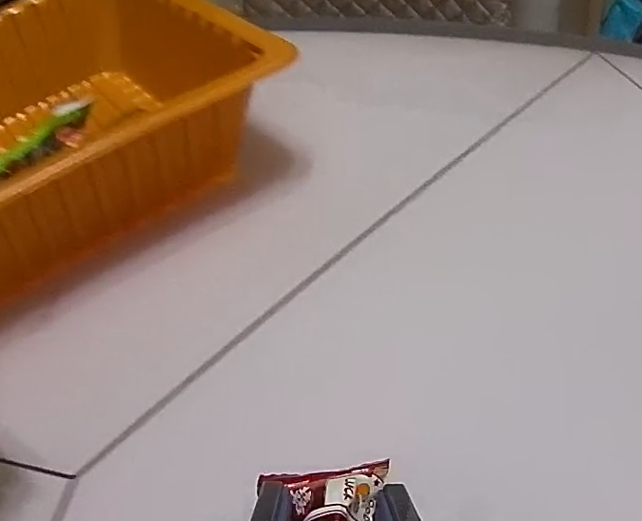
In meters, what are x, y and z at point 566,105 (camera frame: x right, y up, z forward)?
(0.138, 0.090, 0.381)

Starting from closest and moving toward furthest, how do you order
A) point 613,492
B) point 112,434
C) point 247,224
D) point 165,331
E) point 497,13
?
point 613,492 < point 112,434 < point 165,331 < point 247,224 < point 497,13

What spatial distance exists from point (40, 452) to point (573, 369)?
0.201 metres

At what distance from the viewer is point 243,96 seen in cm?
31.1

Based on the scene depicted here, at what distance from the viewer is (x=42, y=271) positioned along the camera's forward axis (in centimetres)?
30.9

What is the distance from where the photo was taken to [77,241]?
0.310m

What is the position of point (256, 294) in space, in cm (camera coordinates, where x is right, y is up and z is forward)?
(-2.7, -1.4, 29.1)

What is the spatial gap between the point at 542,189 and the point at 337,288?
4.51 inches

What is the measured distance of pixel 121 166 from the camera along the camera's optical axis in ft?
0.956

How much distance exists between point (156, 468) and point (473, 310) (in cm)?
13.4

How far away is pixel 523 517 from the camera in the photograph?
0.209 metres

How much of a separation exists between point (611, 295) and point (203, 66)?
0.747 ft

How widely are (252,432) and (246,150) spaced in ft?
0.563

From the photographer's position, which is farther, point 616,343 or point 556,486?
point 616,343

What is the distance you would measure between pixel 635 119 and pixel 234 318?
24.9 centimetres

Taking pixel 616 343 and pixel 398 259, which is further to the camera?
pixel 398 259

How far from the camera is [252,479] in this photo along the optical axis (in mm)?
229

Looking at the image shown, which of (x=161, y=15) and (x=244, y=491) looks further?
(x=161, y=15)

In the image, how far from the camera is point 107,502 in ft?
0.742

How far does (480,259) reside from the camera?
0.968 ft

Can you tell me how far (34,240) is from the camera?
28.9cm

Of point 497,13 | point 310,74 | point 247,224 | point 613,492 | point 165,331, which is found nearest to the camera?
point 613,492

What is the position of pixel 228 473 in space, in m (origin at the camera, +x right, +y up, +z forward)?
(-0.031, -0.072, 0.231)
